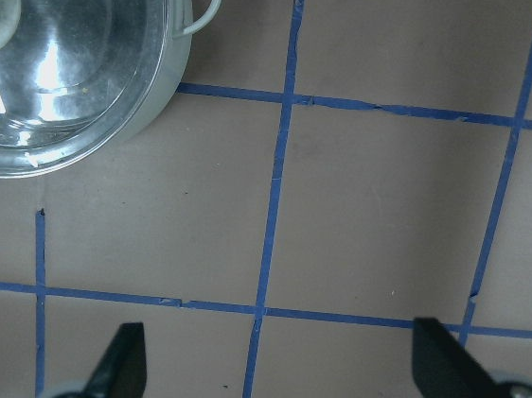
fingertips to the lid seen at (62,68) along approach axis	9.4 in
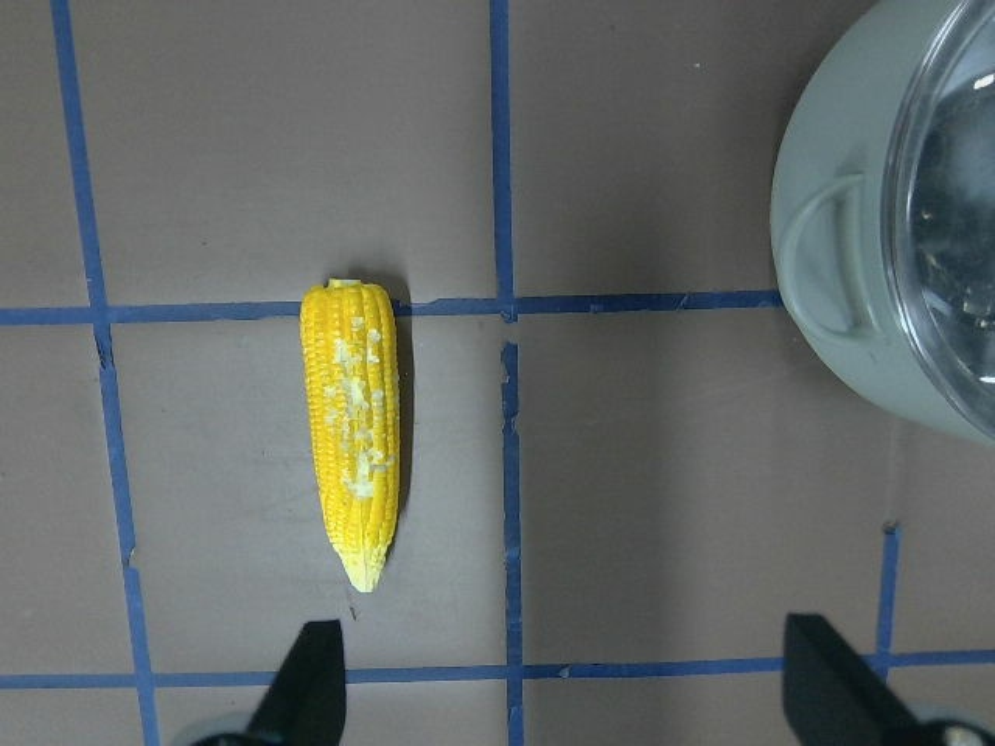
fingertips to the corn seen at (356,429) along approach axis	9.2 in
